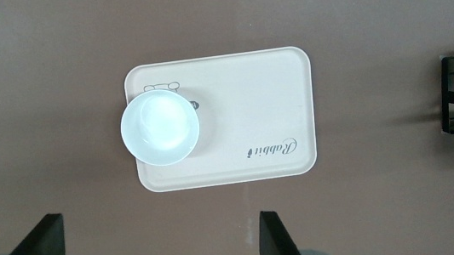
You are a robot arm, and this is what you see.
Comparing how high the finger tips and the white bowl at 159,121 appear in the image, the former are lower.
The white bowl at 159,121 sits 379 mm from the gripper's fingertips.
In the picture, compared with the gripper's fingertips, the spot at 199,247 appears lower.
